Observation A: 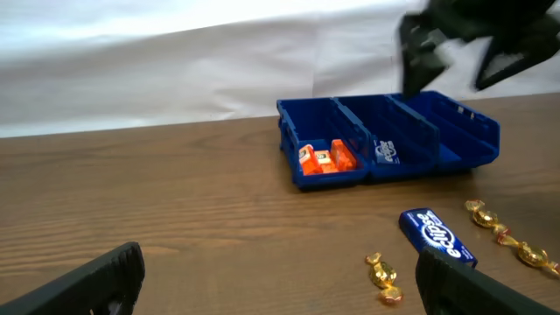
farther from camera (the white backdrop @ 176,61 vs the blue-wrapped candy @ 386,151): the white backdrop
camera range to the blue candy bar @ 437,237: 293 mm
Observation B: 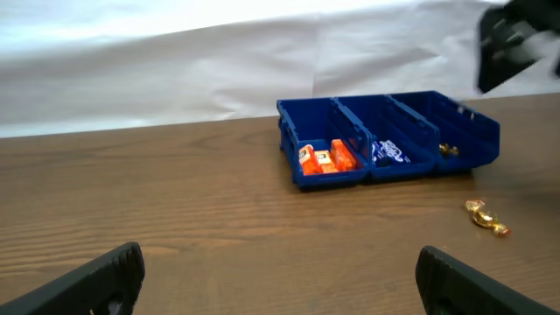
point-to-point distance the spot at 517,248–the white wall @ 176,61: 579 mm
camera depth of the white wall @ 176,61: 534 mm
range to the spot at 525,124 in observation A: 584 mm
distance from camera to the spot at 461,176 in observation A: 428 mm
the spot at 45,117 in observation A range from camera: 551 mm
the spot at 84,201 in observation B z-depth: 387 mm
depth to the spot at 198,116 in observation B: 599 mm
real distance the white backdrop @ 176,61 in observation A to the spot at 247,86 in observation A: 142 mm
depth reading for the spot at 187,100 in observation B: 576 mm
